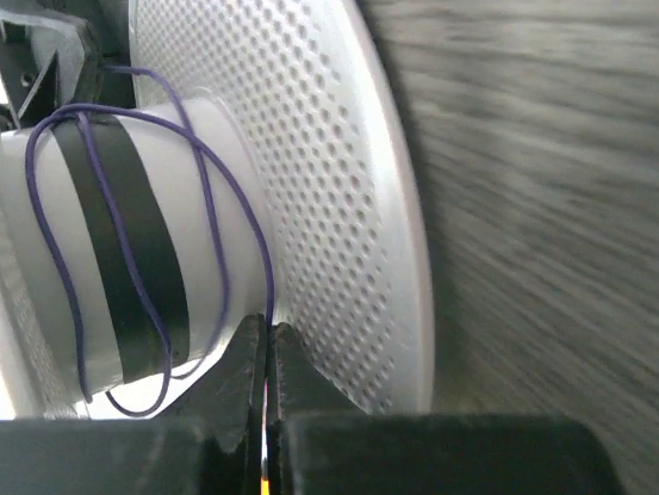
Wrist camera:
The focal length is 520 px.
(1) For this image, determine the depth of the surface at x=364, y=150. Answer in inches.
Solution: It's roughly 3.5 inches from the lens.
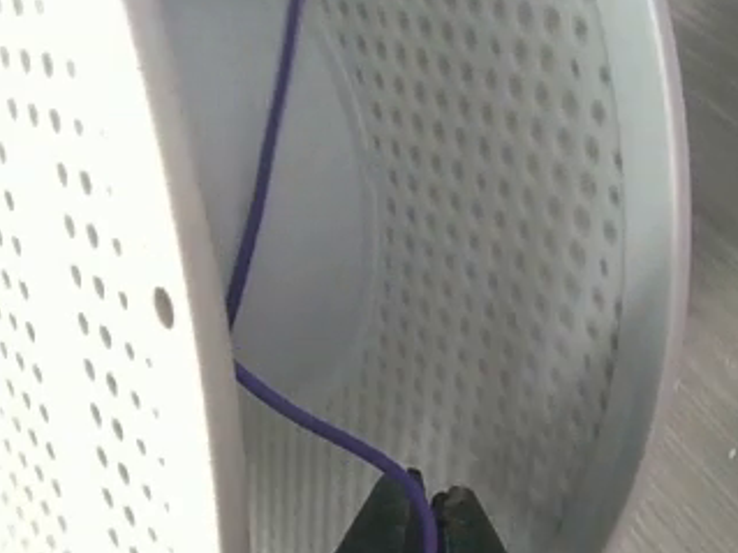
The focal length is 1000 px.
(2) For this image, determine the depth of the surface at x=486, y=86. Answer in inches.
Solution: It's roughly 5.5 inches from the lens.
